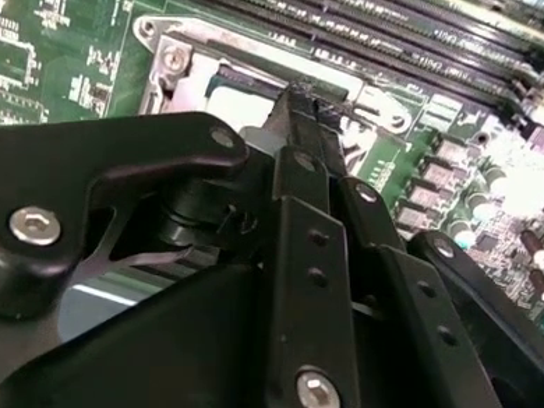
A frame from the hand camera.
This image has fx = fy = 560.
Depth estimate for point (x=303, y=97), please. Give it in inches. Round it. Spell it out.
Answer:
six inches
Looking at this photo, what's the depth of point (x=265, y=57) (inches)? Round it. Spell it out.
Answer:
seven inches
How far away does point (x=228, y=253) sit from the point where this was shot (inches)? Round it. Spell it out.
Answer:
four inches
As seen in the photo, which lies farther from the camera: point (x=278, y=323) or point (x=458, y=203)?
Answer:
point (x=458, y=203)
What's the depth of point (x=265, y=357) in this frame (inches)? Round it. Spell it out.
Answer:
three inches
